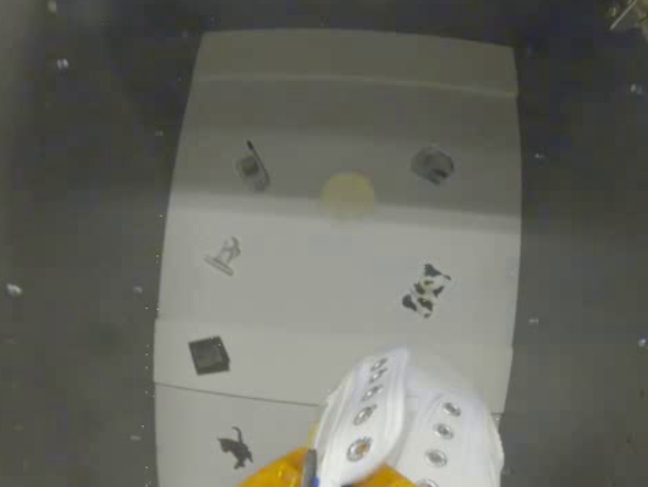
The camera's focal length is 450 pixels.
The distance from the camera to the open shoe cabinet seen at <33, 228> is 24 centimetres.
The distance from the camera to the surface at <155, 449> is 39 centimetres.
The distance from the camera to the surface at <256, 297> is 41 centimetres.
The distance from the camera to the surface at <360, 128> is 43 centimetres.
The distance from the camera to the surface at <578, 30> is 27 centimetres.
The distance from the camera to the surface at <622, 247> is 22 centimetres.
